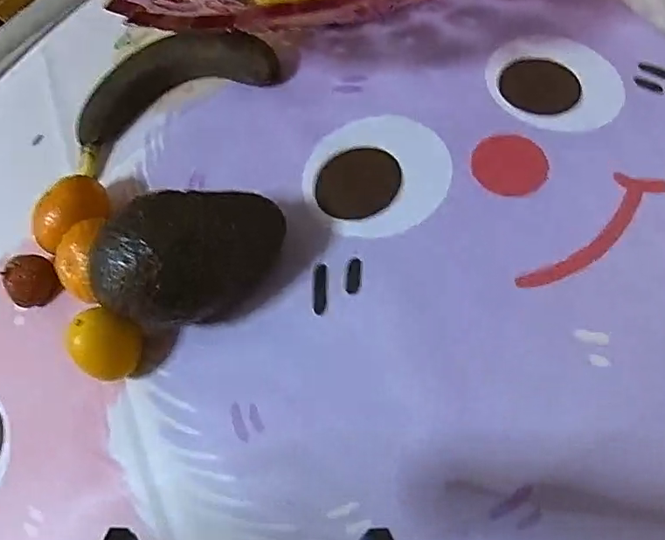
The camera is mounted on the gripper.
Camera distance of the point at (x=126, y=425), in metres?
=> 0.222 m
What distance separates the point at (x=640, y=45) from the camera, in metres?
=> 0.228 m
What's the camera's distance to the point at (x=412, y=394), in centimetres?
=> 19.0 cm
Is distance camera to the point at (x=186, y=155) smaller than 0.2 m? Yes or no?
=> no
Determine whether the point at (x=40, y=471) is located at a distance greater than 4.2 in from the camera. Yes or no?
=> yes
